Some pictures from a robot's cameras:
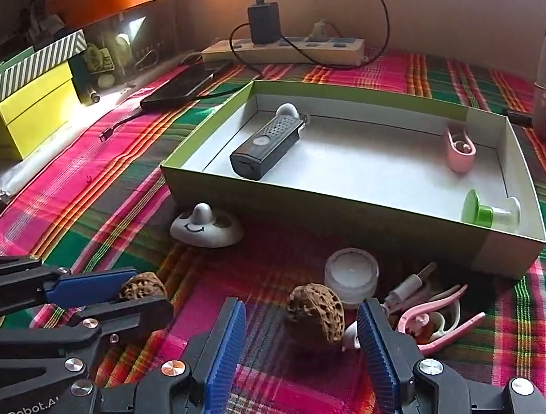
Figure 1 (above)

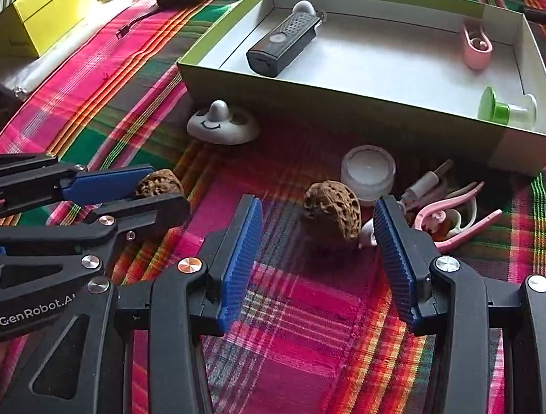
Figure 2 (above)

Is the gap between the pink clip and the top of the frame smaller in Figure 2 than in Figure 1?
Yes
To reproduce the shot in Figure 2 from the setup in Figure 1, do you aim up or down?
Down
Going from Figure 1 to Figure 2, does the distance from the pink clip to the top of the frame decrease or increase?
Decrease
